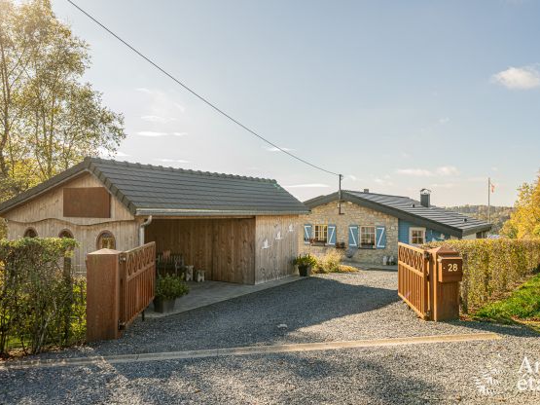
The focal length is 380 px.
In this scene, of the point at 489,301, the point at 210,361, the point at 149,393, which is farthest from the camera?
the point at 489,301

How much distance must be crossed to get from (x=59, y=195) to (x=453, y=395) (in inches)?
444

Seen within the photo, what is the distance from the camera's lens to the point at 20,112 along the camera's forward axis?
2074 cm

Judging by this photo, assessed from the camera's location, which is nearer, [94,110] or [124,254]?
[124,254]

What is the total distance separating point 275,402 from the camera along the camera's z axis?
388cm

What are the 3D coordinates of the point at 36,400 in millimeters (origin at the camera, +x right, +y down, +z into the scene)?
(-2498, 2128, 4206)

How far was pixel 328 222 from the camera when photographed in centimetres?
2251

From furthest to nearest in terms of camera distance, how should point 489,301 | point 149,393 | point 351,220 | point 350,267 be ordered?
point 351,220 → point 350,267 → point 489,301 → point 149,393

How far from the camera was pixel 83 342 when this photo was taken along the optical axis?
6400mm

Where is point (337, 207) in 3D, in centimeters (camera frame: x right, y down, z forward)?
(401, 32, 2216)

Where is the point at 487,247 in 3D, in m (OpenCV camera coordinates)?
(5.73, 1.19, 9.58)

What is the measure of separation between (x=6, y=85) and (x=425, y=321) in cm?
2261

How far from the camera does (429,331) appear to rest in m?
6.38

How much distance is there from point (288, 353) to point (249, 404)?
5.35 feet

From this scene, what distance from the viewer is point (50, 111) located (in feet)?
71.2

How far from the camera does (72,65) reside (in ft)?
70.7

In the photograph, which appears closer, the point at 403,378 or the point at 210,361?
the point at 403,378

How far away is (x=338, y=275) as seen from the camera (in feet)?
52.2

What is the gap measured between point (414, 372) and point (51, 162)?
74.6 ft

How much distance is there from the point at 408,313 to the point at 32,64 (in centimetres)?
2234

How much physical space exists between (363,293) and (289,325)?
4.41 metres

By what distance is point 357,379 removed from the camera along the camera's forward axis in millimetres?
4371

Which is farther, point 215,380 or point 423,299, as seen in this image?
point 423,299
